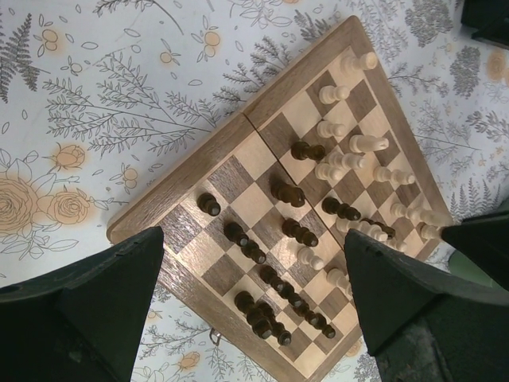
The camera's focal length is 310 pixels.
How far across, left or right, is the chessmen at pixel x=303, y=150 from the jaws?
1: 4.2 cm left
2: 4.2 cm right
2
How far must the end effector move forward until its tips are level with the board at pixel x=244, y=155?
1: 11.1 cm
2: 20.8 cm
1
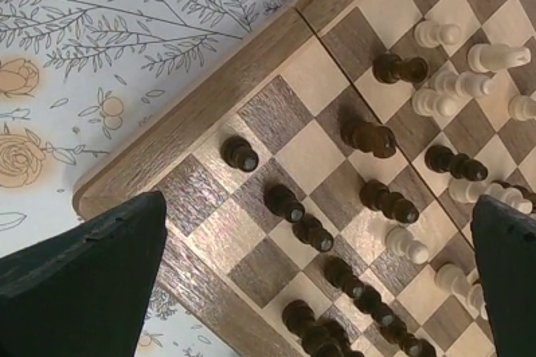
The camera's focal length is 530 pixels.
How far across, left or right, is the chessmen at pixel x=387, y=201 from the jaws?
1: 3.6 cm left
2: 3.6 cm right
2
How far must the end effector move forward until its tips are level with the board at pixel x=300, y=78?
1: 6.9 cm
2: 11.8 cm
2
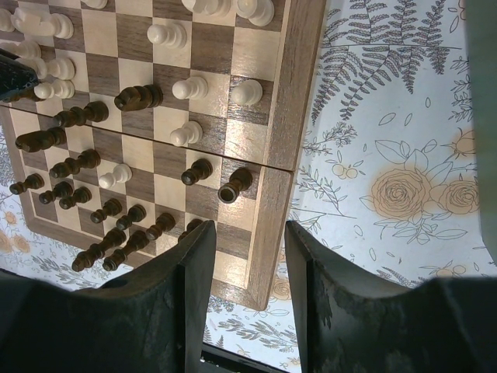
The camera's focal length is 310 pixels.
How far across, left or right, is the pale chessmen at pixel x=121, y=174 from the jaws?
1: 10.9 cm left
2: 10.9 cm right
1
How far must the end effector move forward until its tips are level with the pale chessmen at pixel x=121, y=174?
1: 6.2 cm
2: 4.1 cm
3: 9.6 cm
3
